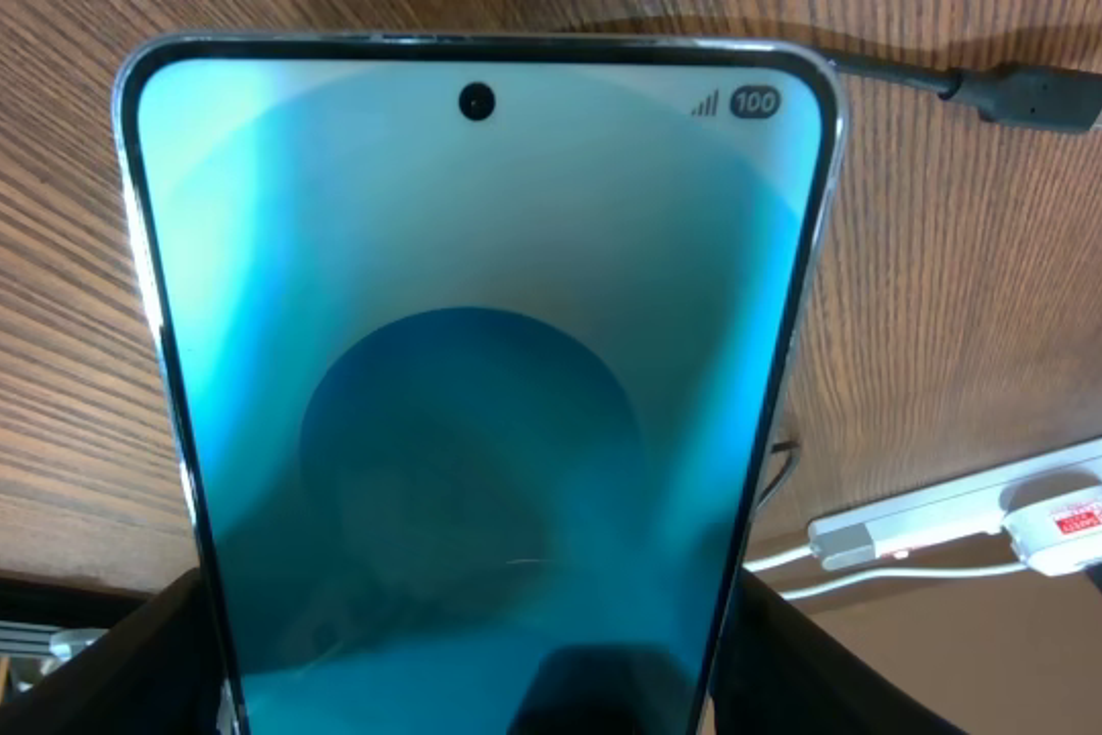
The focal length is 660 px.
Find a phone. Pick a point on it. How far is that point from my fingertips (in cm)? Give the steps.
Where the fingertips would meet: pixel (467, 603), depth ≈ 9.5 cm
Phone: pixel (476, 231), depth ≈ 6.9 cm
Ahead = object depth − fingertip depth = 6.9 − 9.5 = -2.6 cm
Right of the fingertips ≈ 0.1 cm
Down from the fingertips ≈ -4.8 cm
Distance = √(ahead² + right² + down²) = √((-2.6)² + 0.1² + (-4.8)²) = 5.5 cm
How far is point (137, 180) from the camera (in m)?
0.067
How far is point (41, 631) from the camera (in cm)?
31.3
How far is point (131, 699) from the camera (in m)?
0.071
